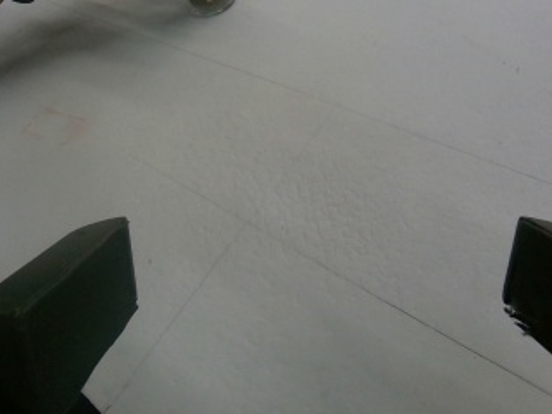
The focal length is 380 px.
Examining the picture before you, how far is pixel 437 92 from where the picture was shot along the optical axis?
0.733ft

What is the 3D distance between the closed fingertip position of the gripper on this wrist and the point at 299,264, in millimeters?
77

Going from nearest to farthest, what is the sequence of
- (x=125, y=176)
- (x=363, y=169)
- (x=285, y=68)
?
1. (x=363, y=169)
2. (x=125, y=176)
3. (x=285, y=68)

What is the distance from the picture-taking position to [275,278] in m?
0.185

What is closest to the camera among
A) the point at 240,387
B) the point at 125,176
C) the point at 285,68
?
the point at 240,387

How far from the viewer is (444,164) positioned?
0.651ft

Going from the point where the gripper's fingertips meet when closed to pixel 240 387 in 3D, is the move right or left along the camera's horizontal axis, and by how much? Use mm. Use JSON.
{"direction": "left", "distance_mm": 27}

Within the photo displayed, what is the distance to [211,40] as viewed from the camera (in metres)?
0.284

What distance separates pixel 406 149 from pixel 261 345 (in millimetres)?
129

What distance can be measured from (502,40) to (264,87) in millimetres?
155

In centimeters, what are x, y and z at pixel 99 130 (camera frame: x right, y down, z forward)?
(-12.1, -5.3, 25.8)

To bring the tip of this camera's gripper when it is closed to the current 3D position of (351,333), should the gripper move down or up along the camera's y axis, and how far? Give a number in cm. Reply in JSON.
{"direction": "down", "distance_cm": 5.0}

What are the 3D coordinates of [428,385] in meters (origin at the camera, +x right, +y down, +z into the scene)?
(0.062, 0.073, 0.151)

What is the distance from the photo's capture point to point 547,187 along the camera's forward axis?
0.182 meters

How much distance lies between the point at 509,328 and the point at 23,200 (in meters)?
0.277

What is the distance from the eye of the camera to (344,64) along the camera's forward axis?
0.248m

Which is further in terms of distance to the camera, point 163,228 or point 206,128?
point 206,128

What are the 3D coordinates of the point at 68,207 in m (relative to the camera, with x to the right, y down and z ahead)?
(-0.126, 0.001, 0.229)

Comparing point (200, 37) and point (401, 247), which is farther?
point (200, 37)

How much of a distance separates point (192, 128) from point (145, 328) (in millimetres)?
125

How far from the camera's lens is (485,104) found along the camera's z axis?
0.699ft

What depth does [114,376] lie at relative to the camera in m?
0.176

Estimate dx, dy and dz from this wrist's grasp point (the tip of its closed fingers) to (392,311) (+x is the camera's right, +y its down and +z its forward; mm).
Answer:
(41, 41, 55)

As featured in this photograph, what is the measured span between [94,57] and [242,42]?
0.400ft

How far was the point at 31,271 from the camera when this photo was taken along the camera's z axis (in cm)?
6.7

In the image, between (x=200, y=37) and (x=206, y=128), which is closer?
(x=206, y=128)

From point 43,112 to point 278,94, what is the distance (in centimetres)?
17.5
